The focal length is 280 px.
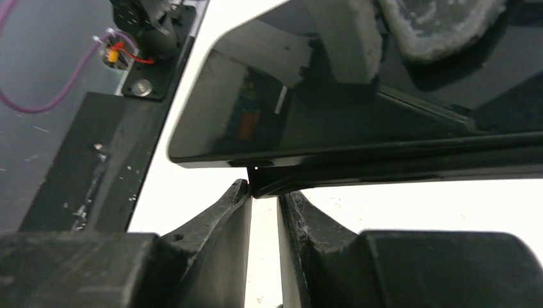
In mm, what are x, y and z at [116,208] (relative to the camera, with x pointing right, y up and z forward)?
(-198, -71, 357)

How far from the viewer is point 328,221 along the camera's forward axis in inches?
3.58

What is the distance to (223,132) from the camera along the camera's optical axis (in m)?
0.088

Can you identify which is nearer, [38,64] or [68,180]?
[68,180]

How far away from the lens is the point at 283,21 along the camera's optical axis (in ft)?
0.312

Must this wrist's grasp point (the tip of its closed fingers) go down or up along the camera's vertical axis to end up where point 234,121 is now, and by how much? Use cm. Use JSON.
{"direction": "up", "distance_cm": 2.8}

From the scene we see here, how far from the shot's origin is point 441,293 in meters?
0.029

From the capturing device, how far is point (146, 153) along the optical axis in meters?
0.388

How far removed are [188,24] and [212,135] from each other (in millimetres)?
462

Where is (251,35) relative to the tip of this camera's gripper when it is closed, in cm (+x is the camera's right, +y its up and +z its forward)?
(-0.4, 6.2, -4.6)

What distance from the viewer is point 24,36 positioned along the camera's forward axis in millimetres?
483

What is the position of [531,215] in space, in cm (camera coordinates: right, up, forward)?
(33.3, -7.9, 34.9)

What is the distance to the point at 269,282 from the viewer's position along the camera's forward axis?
1.062ft

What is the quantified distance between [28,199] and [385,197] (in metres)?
0.471

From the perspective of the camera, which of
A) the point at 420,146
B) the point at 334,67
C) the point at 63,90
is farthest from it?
the point at 63,90

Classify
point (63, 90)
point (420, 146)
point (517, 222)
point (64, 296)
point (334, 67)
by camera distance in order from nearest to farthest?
point (64, 296) → point (420, 146) → point (334, 67) → point (517, 222) → point (63, 90)

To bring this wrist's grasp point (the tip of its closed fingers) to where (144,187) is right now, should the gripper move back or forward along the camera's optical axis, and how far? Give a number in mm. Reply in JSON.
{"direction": "forward", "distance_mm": 223}

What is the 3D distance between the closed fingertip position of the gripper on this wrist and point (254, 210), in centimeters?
21.6

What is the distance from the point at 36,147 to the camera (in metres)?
0.396

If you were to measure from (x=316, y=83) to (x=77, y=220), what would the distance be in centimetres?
39.3

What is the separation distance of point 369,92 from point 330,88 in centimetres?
1.0

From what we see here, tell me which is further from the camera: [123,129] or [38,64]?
[38,64]

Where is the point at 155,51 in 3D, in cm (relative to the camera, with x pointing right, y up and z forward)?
(-17.6, 15.9, 42.9)

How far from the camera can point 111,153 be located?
0.388 metres

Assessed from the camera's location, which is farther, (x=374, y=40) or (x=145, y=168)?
(x=145, y=168)

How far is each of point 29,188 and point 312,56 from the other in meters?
0.451

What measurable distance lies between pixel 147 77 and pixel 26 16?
0.292m
